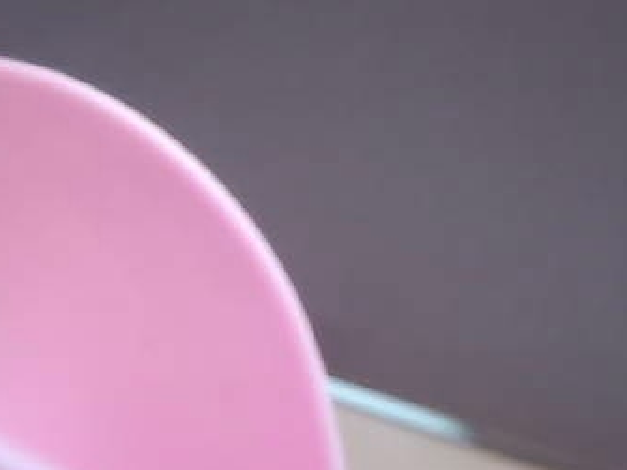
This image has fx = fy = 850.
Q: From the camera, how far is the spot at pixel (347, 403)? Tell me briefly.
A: Maybe 0.564 meters.
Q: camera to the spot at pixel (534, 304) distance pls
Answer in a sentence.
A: It's roughly 0.466 meters from the lens.
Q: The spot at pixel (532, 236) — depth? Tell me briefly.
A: About 0.449 meters.
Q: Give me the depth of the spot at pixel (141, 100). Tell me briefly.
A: Around 0.506 meters.
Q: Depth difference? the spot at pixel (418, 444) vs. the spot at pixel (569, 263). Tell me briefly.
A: Around 0.087 meters, I think.
